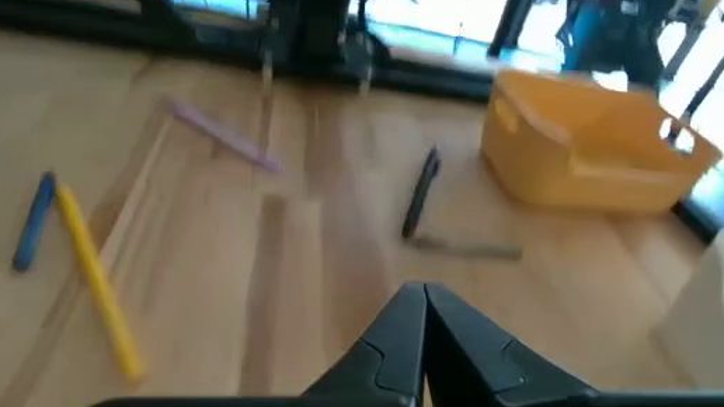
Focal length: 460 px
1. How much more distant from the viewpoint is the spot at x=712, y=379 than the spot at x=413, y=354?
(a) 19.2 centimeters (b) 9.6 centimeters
(a)
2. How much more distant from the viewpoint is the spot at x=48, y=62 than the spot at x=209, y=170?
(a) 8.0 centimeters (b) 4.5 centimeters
(a)
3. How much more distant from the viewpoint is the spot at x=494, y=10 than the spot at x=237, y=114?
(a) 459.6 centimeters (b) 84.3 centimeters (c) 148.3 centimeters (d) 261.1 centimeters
(d)
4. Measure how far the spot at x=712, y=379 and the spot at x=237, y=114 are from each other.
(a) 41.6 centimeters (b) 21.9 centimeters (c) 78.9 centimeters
(a)
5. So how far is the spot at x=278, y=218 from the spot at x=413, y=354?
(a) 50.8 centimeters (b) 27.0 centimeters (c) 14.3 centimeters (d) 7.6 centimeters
(b)
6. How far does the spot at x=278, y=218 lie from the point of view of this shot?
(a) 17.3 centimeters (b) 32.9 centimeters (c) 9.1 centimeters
(b)
